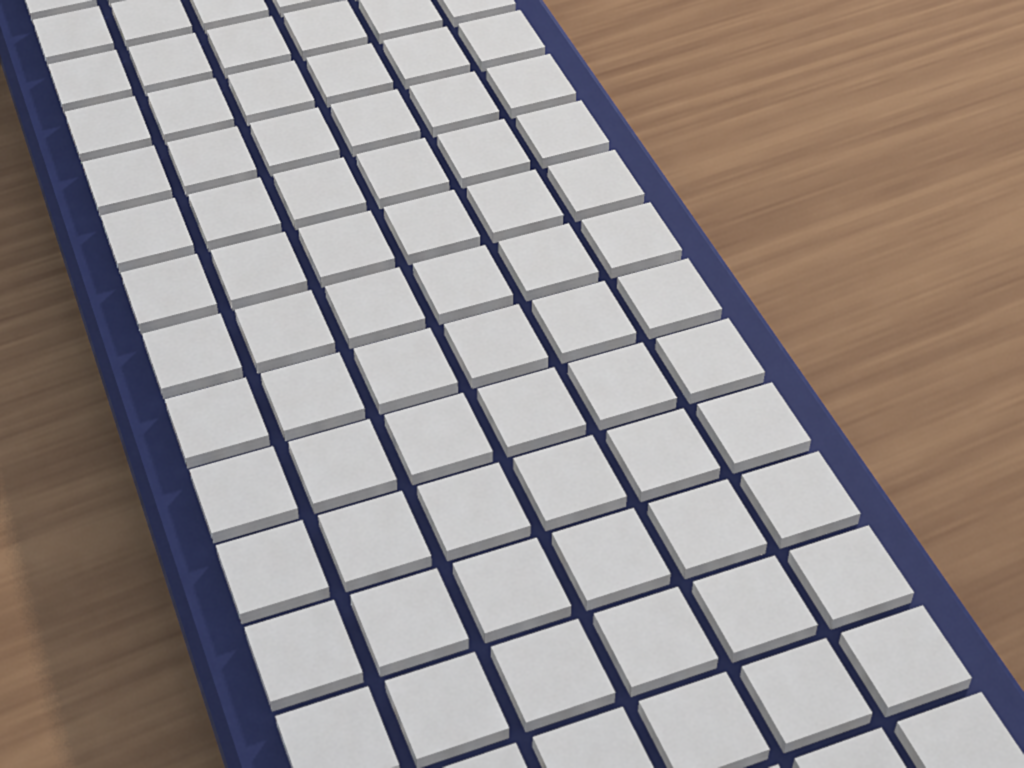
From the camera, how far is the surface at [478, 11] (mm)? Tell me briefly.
Depth: 424 millimetres.
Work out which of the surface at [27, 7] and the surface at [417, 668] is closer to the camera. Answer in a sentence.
The closer one is the surface at [417, 668].
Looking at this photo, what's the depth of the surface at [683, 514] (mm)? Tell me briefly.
Maybe 317 millimetres.
